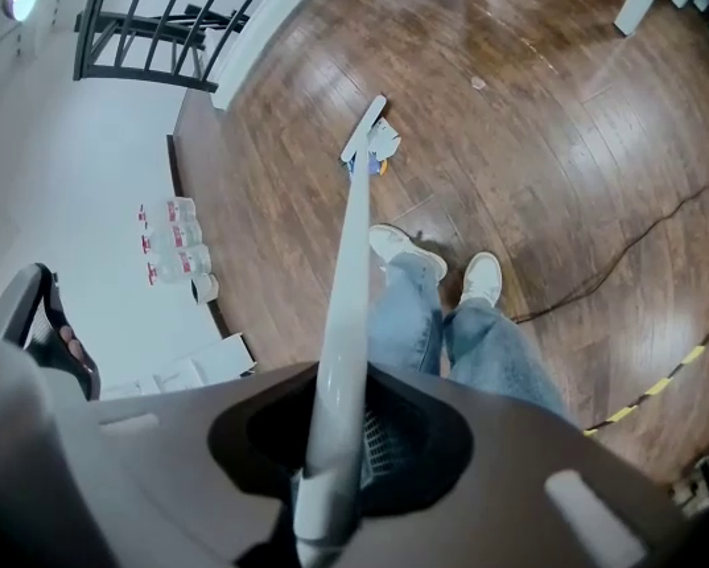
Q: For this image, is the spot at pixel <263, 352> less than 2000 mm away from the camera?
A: Yes
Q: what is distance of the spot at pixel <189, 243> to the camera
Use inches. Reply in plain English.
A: Relative to the camera, the spot at pixel <189, 243> sits at a depth of 55.3 in.
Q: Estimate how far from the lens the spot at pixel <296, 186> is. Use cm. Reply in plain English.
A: The spot at pixel <296, 186> appears at a camera distance of 76.3 cm.
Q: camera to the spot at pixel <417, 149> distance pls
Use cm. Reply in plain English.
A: The distance from the camera to the spot at pixel <417, 149> is 48.9 cm.
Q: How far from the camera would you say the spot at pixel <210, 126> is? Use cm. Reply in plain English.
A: The spot at pixel <210, 126> appears at a camera distance of 103.1 cm.
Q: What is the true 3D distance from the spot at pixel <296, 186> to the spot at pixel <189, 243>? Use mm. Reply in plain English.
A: The vector from the spot at pixel <296, 186> to the spot at pixel <189, 243> has a length of 1359 mm.
